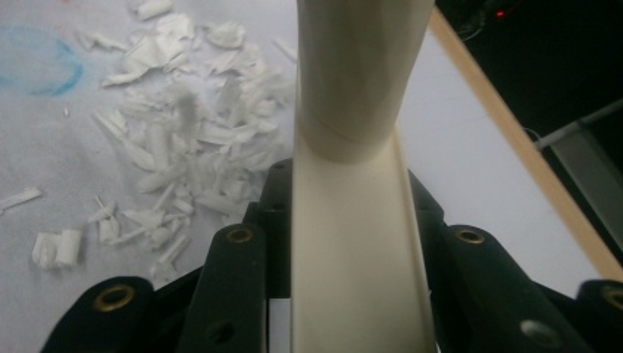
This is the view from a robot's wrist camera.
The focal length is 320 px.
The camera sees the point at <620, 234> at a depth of 53.9 in.
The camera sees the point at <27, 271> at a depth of 5.1 in.
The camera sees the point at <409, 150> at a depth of 10.7 in.
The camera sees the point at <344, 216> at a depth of 3.1 in.
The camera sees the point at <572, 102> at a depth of 51.3 in.
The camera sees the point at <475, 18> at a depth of 63.6 in.
